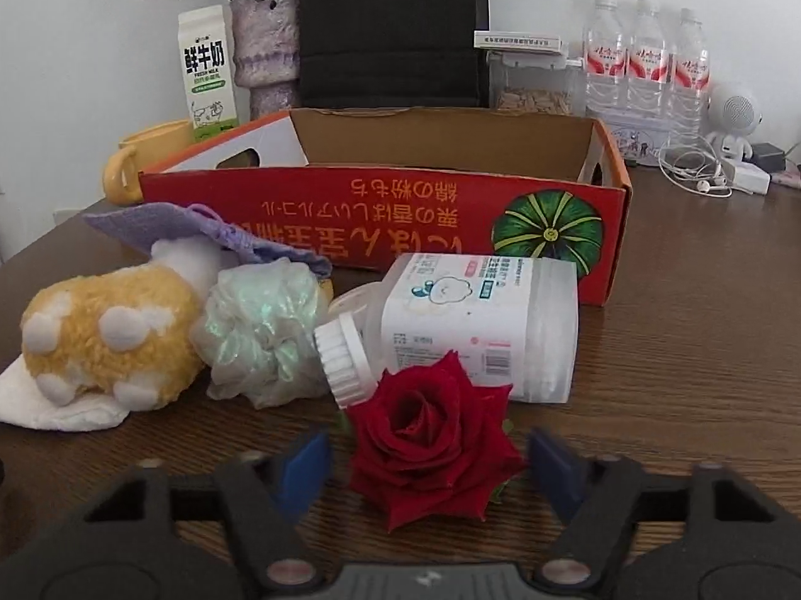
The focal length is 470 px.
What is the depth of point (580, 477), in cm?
9.2
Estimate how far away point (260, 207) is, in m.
0.268
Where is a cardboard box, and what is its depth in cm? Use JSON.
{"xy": [361, 188], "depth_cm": 24.4}
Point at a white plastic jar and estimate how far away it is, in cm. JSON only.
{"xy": [504, 311], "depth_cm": 17.3}
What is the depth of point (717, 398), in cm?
18.9
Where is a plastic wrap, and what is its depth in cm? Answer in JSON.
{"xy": [260, 319], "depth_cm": 16.8}
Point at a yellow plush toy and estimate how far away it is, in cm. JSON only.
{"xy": [113, 334], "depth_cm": 15.4}
